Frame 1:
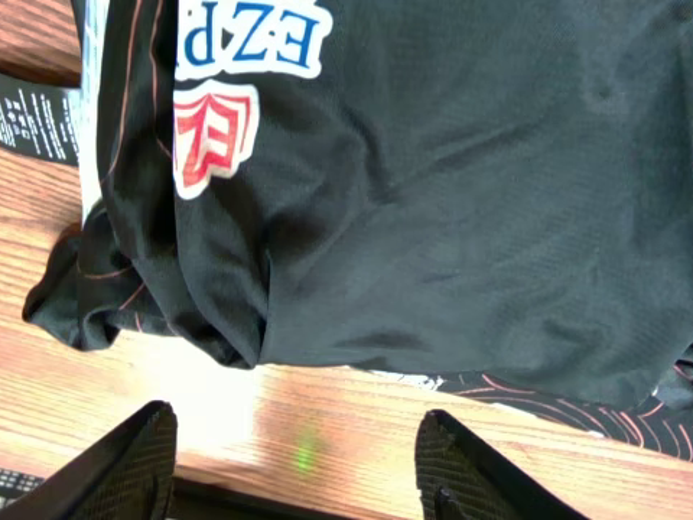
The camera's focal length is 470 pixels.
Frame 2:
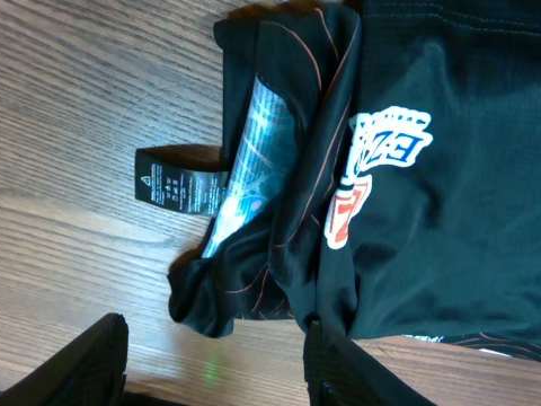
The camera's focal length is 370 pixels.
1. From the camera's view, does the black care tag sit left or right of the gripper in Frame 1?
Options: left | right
left
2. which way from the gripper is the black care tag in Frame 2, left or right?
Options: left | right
left
